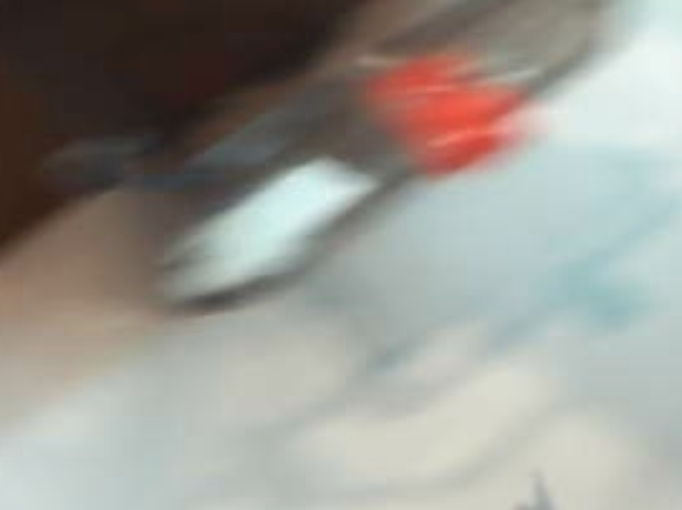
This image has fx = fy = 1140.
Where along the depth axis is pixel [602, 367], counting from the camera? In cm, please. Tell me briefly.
Looks like 32 centimetres.
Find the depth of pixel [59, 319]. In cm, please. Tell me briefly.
Around 34 centimetres.
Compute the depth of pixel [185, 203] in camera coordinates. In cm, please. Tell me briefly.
It's about 25 centimetres away.
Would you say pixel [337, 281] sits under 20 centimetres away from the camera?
no
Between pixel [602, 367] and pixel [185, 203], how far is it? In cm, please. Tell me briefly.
Around 13 centimetres.
